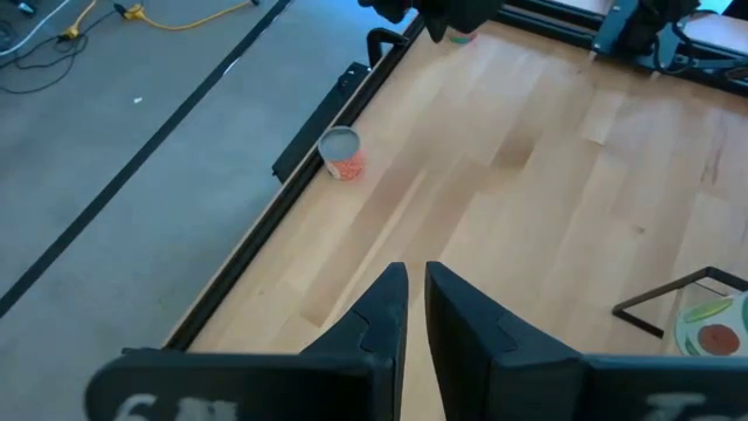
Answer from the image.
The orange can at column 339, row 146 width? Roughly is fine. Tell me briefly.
Around 6 cm, I'd say.
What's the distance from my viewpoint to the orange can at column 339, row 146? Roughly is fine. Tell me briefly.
About 58 cm.
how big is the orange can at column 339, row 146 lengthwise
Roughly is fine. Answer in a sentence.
It's about 8 cm long.
